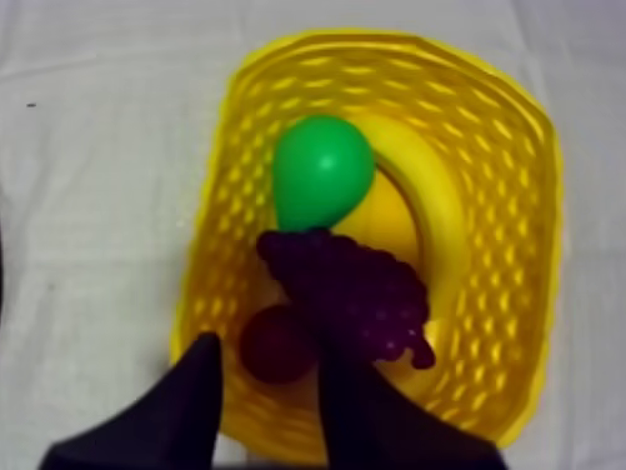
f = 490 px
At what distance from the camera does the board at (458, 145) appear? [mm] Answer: I can't tell, because I don't see any board.
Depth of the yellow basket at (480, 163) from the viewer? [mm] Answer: approximately 294 mm
